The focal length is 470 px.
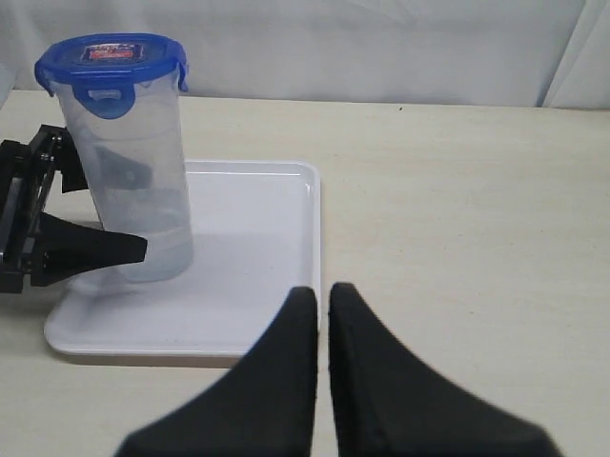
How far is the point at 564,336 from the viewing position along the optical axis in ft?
1.127

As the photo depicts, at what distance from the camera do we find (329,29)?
62.2 cm

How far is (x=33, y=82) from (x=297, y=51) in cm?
39.9

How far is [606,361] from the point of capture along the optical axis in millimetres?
327

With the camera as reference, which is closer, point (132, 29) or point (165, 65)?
point (165, 65)

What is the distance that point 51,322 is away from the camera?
1.114 feet

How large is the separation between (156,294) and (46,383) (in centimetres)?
9.3

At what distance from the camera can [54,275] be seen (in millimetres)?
307

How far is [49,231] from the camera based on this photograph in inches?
11.57

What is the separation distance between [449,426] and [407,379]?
0.050 ft

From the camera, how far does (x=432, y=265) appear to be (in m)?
0.402

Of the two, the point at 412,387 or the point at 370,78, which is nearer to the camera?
the point at 412,387

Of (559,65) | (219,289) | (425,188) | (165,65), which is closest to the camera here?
(165,65)

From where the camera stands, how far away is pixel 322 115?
2.136ft

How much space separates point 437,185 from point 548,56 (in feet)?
0.898

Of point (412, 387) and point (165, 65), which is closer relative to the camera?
point (412, 387)

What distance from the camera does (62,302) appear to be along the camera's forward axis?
35.6cm

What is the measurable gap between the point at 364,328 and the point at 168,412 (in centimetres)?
24.8

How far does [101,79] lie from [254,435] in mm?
269

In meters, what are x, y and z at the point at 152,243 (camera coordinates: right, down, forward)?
(-0.118, 0.026, 0.367)

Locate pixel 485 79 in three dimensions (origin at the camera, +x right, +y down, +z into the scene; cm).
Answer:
(24.9, -17.9, 65.0)

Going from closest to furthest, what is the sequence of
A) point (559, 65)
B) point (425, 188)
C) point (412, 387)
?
point (412, 387)
point (425, 188)
point (559, 65)

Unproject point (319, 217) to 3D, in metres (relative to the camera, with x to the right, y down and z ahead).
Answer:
(0.015, 0.007, 0.443)
